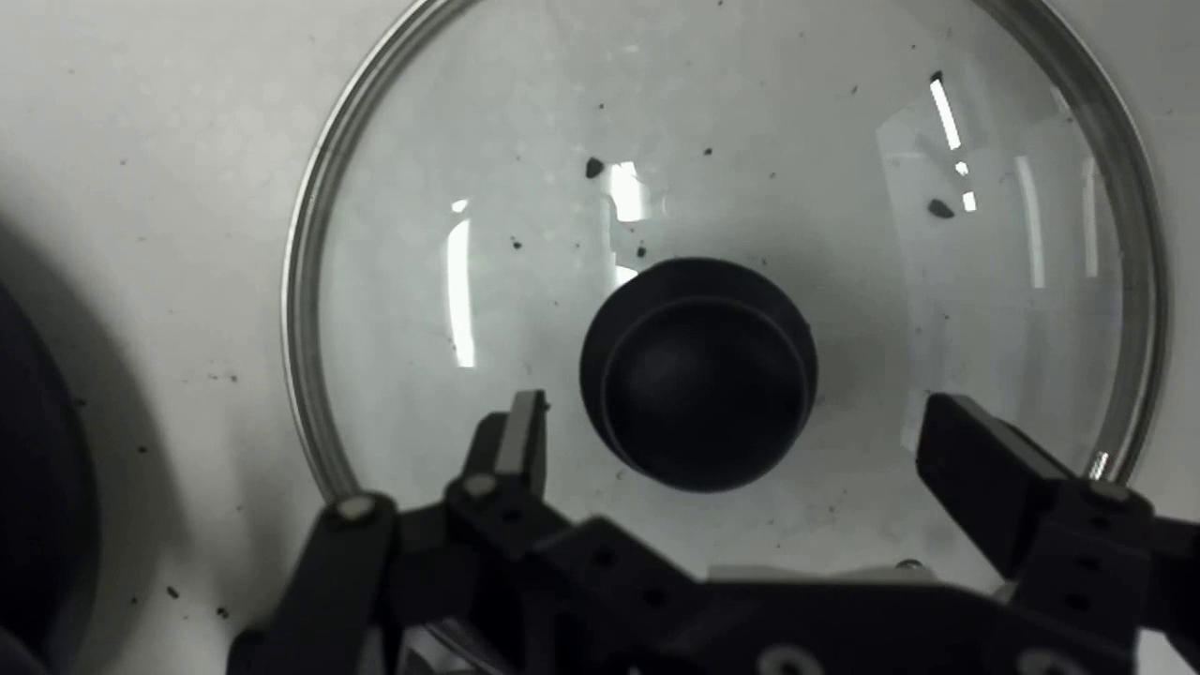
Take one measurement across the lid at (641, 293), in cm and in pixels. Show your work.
True size ≈ 25.4 cm
Opposite edges: (286, 293), (1160, 293)
Apparent size = 1160 − 286 = 874 px
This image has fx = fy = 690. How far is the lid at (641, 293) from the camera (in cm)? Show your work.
Distance from the camera = focal length × true size / apparent size = 690 × 25.4 / 874 = 20.1 cm
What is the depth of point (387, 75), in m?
0.202
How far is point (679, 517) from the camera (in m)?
0.218
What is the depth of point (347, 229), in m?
0.212
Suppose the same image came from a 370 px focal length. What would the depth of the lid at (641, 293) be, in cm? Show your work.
Distance from the camera = focal length × true size / apparent size = 370 × 25.4 / 874 = 10.8 cm
